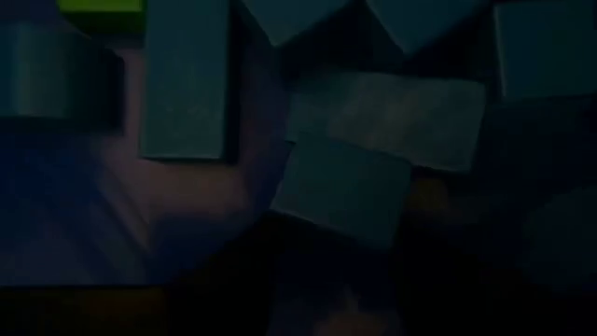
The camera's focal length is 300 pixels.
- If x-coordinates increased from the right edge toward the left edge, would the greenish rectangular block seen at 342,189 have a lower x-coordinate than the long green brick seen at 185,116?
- Yes.
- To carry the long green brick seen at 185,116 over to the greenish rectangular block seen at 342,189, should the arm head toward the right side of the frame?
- Yes.
